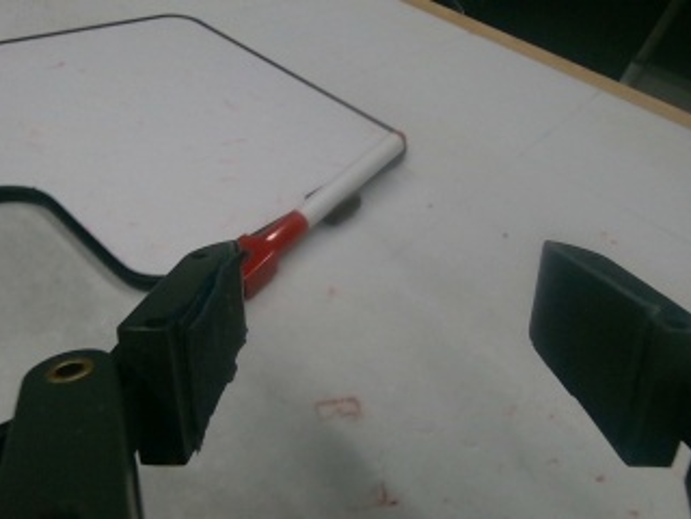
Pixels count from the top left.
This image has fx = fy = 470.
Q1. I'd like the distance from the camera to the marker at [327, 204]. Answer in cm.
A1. 19.6 centimetres

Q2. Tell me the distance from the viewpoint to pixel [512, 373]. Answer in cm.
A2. 16.4 centimetres

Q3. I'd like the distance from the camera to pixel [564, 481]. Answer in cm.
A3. 14.0 centimetres

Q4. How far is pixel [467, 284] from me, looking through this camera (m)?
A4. 0.191 metres

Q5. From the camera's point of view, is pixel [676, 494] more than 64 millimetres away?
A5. yes

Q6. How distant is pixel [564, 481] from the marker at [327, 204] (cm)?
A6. 12.9 centimetres

